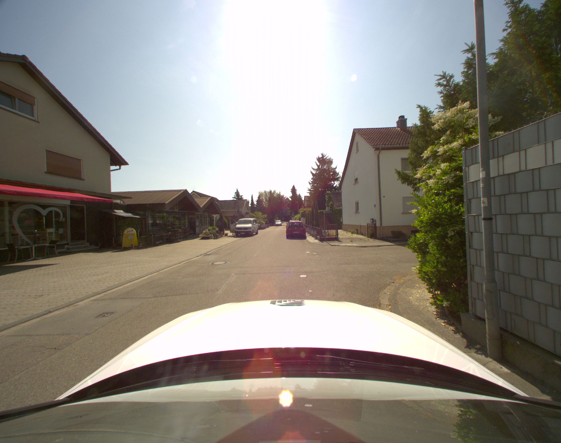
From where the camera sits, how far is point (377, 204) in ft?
49.1

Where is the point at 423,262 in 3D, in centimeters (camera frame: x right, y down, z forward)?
(215, 64, 325)

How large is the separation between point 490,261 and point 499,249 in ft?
0.57

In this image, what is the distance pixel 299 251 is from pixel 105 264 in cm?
866

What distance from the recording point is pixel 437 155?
3.31m

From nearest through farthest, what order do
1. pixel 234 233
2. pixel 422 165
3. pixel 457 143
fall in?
pixel 457 143
pixel 422 165
pixel 234 233

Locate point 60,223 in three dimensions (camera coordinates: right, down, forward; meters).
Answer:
(-16.10, 0.22, 15.12)

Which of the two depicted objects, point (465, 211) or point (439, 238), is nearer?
point (465, 211)

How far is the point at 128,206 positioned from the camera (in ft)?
54.3

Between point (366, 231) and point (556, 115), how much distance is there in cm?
1610

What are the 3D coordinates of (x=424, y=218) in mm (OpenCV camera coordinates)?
(2236, -23, 3340)

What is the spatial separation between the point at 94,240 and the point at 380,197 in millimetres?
19683

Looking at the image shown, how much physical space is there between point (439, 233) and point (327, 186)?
180 ft

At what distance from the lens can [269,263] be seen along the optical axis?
7.66m

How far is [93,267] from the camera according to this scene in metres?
8.35

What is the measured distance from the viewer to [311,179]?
59.2 m

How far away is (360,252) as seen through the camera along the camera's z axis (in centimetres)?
984

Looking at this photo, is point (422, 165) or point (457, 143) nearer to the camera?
point (457, 143)

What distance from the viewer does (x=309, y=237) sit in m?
18.0

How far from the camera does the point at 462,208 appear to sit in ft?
8.81

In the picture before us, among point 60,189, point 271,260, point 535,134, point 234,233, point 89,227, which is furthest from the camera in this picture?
point 234,233

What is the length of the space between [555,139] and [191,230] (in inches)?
936

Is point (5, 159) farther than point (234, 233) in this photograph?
No
